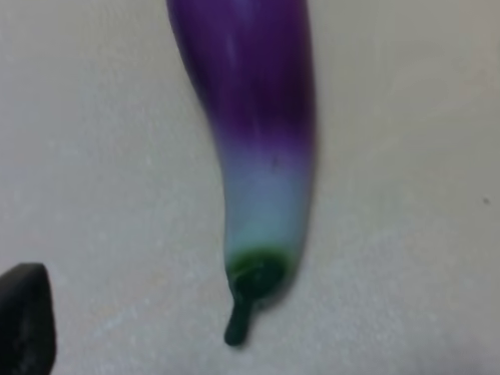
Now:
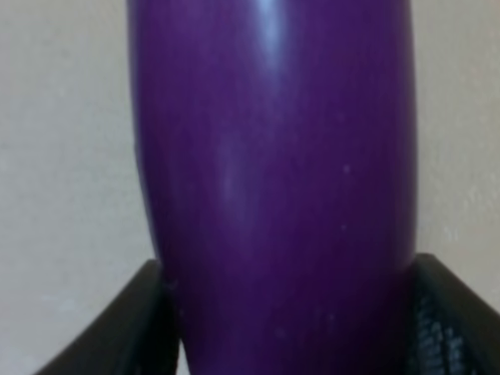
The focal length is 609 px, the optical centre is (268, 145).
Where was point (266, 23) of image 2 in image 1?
out of view
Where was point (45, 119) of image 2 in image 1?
[62, 1]
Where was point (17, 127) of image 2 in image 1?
[38, 6]
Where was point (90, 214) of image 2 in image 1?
[95, 80]
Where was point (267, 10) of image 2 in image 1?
out of view
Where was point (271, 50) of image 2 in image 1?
out of view
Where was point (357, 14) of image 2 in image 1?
out of view
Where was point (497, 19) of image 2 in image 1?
out of view
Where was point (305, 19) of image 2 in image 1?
out of view
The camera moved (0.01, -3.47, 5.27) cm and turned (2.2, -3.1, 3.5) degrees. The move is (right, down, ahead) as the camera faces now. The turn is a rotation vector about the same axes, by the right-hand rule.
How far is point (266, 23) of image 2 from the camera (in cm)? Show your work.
Match in image 1: out of view, so can't triangulate
Depth by eye ≈ 8.4 cm
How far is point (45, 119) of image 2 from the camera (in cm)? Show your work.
Match in image 1: (62, 1)
Lens distortion: small
With the camera's turn undone = (62, 1) rotated by (-2.2, 3.1, -3.5) degrees = (92, 39)
Shift in y = 39 - 119 = -80 px
Pixels from centre = 39 - 145 = -106 px
Depth = (focal length · move down - pixels from centre · move ahead) / shift = (609 · (-3.47) - (-106) · 5.27) / (-80) = (-2113.23 - (-558.62)) / (-80) = -1554.61 / (-80) = 19.4 cm
